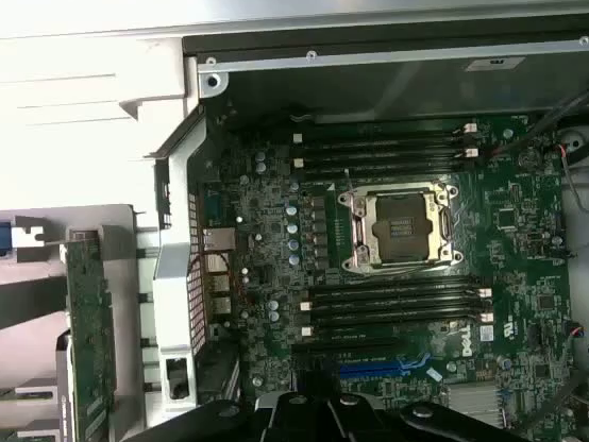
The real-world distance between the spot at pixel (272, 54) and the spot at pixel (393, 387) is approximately 11.1 inches.
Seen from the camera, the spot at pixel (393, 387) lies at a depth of 13.9 inches.
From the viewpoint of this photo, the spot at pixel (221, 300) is 13.2 inches away.
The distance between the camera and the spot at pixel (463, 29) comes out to 9.1 inches.
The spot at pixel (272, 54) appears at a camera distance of 8.2 inches.
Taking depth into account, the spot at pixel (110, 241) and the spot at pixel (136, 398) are 5.6 inches apart.
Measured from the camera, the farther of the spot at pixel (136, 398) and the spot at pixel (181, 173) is the spot at pixel (136, 398).
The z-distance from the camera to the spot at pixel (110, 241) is 13.4 inches.
